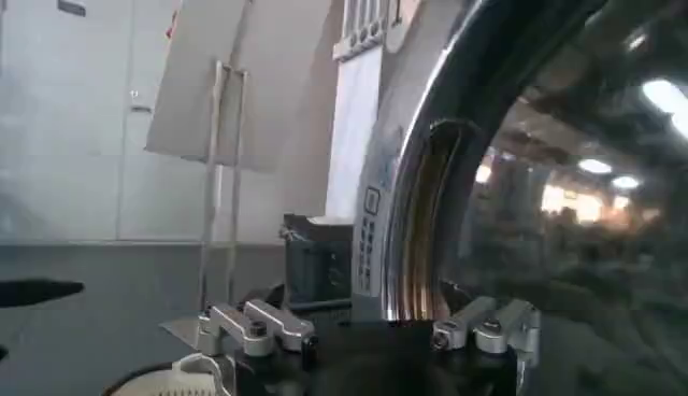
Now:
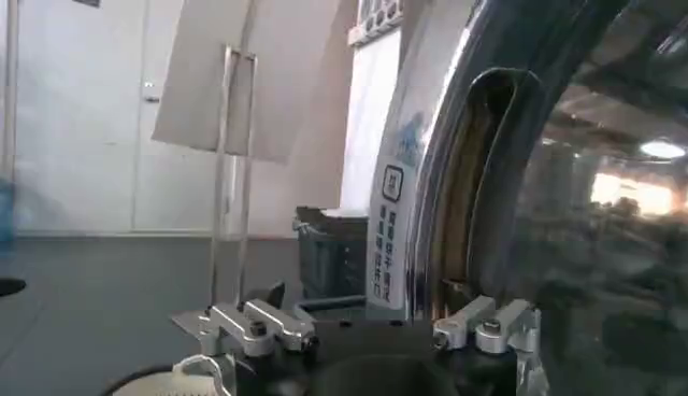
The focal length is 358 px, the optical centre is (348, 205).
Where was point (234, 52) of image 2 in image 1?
[225, 67]
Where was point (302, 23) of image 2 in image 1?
[290, 39]
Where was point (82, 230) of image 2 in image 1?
[65, 239]
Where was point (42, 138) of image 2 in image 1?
[24, 146]
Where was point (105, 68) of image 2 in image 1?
[91, 76]
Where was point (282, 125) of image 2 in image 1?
[270, 136]
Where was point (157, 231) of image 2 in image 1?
[142, 240]
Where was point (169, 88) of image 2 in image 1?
[161, 102]
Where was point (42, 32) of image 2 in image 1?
[26, 40]
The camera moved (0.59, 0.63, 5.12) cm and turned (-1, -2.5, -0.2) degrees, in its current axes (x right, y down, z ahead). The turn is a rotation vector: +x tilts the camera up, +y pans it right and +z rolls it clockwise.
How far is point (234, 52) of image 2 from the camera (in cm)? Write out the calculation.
Match in image 1: (225, 67)
Lens distortion: small
Without the rotation = (225, 67) rotated by (1, 2.5, 0.2) degrees = (242, 61)
Shift in y = 61 - 52 = 9 px, too small to triangulate
Depth by eye ≈ 103.0 cm
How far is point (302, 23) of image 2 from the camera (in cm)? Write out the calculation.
Match in image 1: (290, 39)
Lens distortion: small
Without the rotation = (290, 39) rotated by (1, 2.5, 0.2) degrees = (306, 32)
Shift in y = 32 - 23 = 9 px, too small to triangulate
Depth by eye ≈ 111.3 cm
